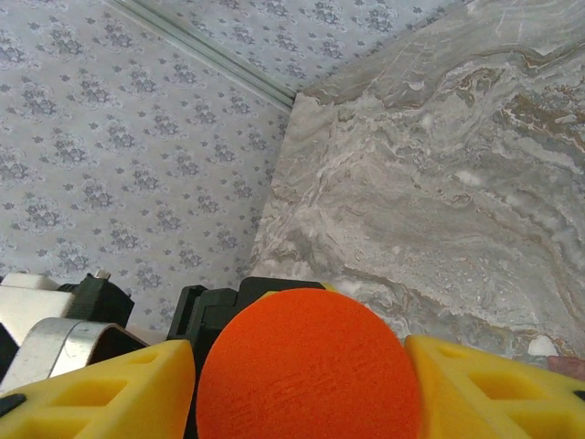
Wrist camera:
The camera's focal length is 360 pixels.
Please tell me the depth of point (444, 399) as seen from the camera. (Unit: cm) ~7.0 cm
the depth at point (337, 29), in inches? ~23.9 in
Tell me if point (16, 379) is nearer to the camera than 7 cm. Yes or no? no
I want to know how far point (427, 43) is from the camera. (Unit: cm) ~50.6 cm
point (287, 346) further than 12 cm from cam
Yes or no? no
